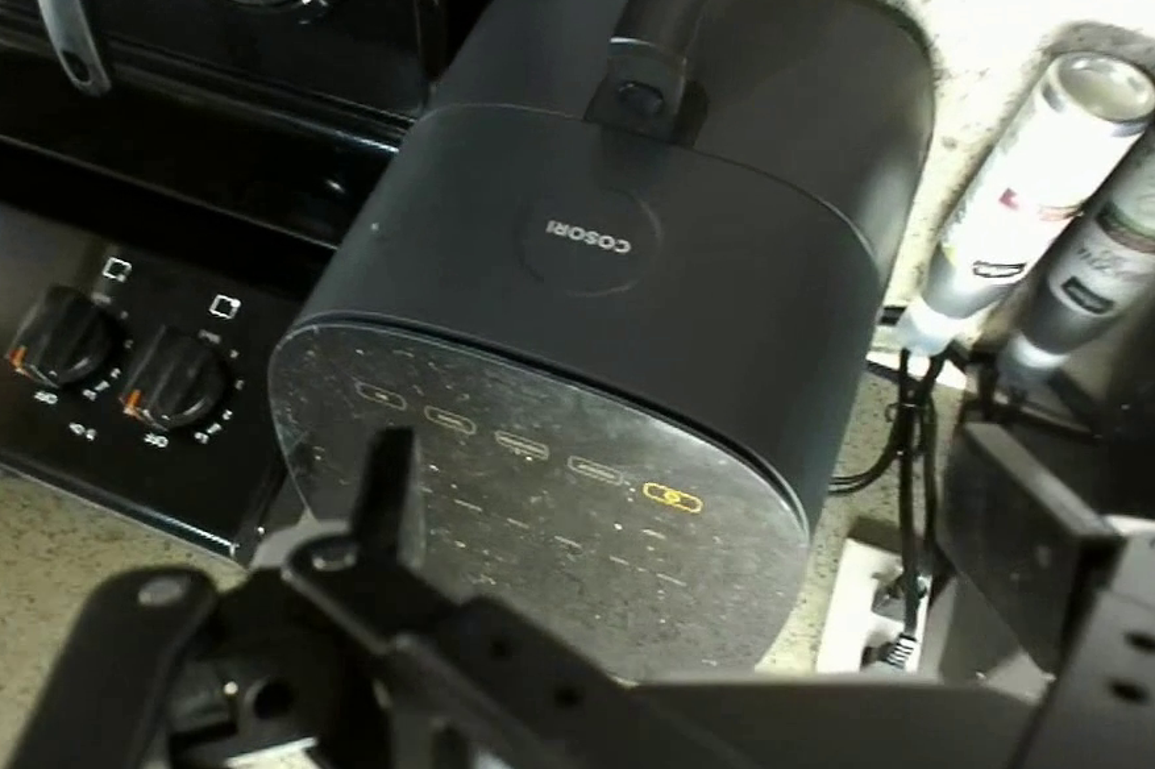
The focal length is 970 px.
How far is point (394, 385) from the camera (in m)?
0.396
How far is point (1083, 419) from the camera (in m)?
0.554
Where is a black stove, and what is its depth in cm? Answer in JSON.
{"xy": [7, 215], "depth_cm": 58.8}
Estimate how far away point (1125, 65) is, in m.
0.469
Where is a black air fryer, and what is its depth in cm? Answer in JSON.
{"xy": [598, 300], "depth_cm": 37.2}
